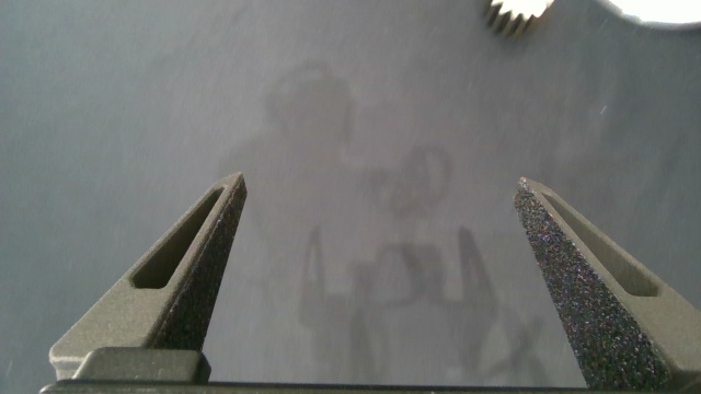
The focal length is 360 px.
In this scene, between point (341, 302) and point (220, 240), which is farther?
point (341, 302)

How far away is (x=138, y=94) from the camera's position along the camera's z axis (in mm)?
275

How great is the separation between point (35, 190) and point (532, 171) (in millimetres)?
370

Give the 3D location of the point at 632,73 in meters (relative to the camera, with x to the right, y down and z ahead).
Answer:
(0.196, -0.085, 0.244)

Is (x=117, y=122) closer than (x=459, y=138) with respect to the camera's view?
No

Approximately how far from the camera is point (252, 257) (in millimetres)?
253

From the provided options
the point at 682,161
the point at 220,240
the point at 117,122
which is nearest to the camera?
the point at 220,240

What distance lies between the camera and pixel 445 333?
23.5 cm

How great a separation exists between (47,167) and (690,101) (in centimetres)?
46.9

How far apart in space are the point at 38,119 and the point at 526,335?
0.396 meters

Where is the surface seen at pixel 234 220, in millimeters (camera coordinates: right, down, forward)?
(-37, 8, 113)

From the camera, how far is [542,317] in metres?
0.231

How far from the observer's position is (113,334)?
66mm

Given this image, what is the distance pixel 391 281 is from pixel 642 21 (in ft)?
0.827

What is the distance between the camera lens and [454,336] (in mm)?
235

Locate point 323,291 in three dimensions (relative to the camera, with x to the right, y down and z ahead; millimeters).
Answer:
(-18, 66, 246)

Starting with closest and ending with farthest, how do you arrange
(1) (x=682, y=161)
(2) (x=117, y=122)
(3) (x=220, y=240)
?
1. (3) (x=220, y=240)
2. (1) (x=682, y=161)
3. (2) (x=117, y=122)

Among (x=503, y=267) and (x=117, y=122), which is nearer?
(x=503, y=267)

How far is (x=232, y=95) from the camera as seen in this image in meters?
0.268

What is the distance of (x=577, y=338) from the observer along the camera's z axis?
0.089m

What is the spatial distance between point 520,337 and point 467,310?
1.49 inches

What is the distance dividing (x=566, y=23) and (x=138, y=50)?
0.324m

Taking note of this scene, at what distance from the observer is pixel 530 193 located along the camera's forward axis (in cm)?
11.5
